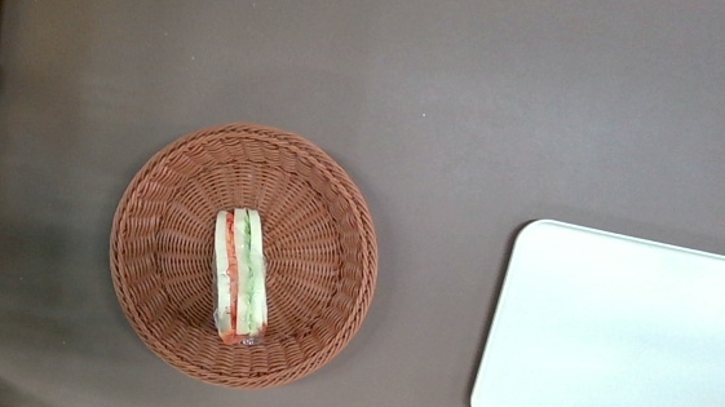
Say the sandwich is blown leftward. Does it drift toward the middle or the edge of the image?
the edge

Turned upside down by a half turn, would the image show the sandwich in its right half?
yes

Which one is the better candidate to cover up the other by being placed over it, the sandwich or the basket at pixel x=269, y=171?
the basket

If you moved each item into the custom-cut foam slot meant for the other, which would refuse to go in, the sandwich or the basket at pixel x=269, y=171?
the basket

